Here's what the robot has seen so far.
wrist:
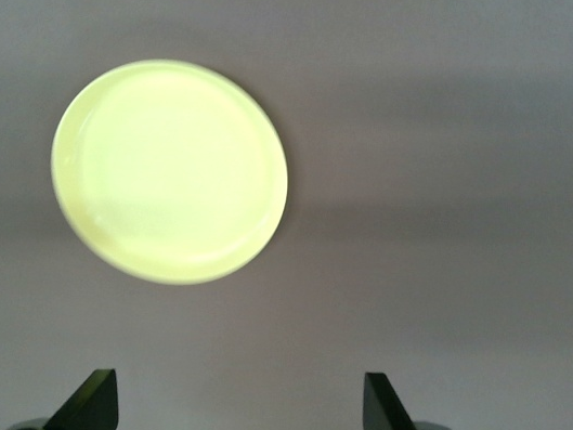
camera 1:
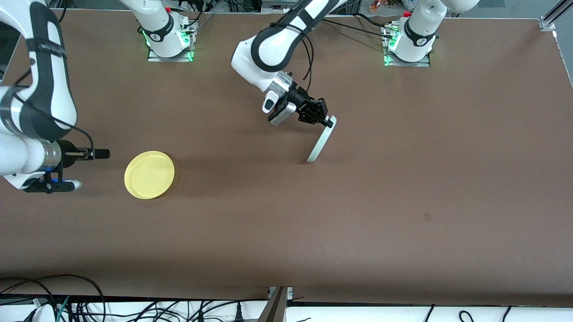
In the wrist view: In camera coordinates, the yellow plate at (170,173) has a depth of 344 millimetres.
